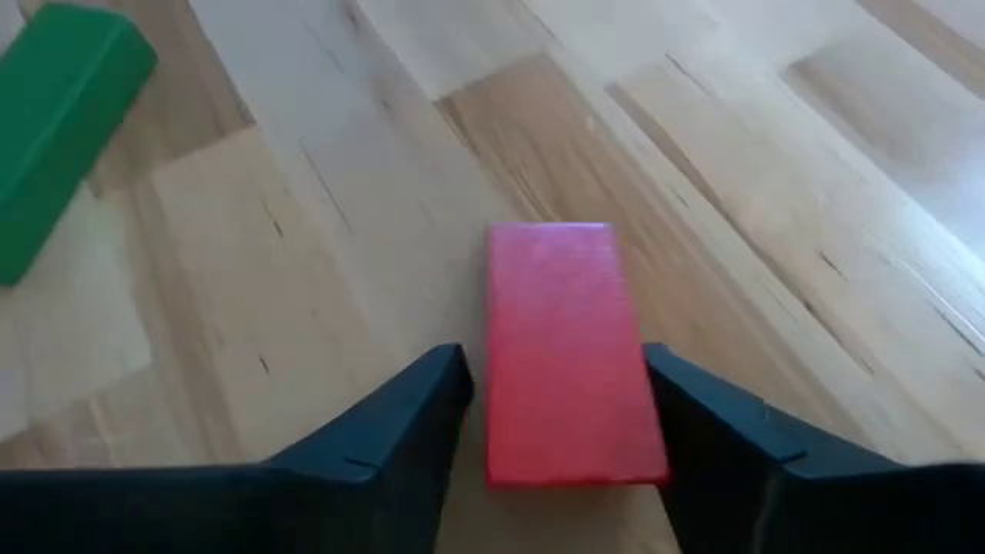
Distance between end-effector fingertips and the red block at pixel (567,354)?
26 millimeters

